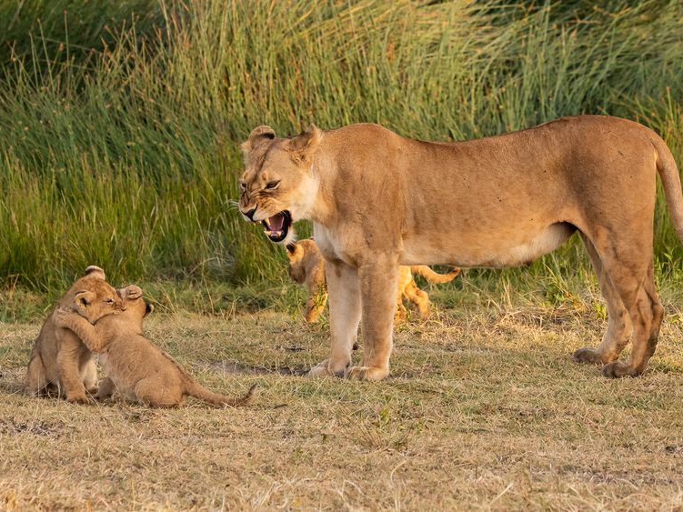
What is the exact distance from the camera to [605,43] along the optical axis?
1081 inches

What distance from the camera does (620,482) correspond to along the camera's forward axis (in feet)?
29.9

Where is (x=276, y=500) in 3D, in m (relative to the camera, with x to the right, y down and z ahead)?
(-0.20, 0.77, 8.43)

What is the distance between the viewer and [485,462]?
9.59 m

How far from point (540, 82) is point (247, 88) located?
2.89 m

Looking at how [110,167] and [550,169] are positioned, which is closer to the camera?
[550,169]

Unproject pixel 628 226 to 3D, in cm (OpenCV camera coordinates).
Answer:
(142, -14, 1323)

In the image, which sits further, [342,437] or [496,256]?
[496,256]

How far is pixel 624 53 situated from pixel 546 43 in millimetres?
1581

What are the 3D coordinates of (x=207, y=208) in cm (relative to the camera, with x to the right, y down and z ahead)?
(-104, -37, 2084)

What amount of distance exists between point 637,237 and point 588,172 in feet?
1.35

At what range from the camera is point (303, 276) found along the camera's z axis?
17.0 meters

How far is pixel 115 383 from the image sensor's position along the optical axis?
1164 cm

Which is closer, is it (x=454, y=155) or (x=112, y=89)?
(x=454, y=155)

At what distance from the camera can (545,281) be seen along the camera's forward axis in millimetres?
18645

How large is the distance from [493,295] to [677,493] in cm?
970

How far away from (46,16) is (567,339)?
12116 millimetres

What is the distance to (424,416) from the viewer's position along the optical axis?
1122cm

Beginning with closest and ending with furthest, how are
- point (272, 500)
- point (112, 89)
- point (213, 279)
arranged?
point (272, 500)
point (213, 279)
point (112, 89)

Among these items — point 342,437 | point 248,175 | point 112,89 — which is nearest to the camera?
point 342,437

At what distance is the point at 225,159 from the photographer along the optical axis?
69.5 ft

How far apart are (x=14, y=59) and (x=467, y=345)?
10.1m

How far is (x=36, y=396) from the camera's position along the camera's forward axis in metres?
11.9
